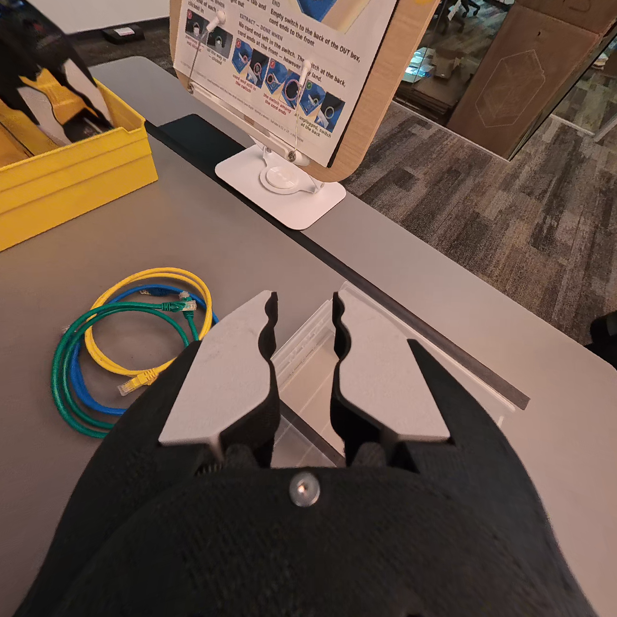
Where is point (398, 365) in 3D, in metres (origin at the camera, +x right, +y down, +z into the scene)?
(0.029, 0.018, 0.083)

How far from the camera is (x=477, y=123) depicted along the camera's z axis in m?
2.05

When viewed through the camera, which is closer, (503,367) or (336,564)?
(336,564)

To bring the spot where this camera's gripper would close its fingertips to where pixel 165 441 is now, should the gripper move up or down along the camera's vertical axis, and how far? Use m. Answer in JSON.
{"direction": "down", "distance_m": 0.039}

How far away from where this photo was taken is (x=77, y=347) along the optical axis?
11.93 inches

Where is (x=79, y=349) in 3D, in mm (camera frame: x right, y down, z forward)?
(-270, 49, 305)

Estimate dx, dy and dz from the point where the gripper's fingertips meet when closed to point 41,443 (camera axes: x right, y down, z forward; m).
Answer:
(-0.277, 0.148, 0.125)

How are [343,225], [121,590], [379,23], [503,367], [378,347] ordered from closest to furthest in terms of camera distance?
1. [121,590]
2. [378,347]
3. [379,23]
4. [503,367]
5. [343,225]

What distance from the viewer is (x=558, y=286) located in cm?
150.0

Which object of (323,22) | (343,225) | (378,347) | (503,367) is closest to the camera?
(378,347)

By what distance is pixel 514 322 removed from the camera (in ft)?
1.43

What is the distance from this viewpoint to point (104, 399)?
0.30m

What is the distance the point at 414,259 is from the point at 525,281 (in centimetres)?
146.6

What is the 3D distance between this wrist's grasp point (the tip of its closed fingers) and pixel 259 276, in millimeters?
273

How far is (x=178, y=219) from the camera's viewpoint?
1.420 ft

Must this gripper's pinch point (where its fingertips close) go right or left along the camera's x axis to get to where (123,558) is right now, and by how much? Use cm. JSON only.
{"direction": "left", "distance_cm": 2.8}

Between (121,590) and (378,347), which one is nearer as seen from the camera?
(121,590)

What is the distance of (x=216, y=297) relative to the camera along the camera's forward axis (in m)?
0.38

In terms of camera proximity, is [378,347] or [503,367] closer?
[378,347]

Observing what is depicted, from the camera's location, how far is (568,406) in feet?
1.24

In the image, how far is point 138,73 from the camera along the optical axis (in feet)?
2.02

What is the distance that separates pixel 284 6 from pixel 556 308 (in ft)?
5.97

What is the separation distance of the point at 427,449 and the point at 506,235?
208.0 centimetres

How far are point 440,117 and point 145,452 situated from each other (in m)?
3.01

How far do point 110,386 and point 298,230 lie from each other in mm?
350

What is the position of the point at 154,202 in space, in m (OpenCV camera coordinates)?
(-0.262, -0.180, 0.442)

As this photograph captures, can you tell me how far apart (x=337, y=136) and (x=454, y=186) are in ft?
6.36
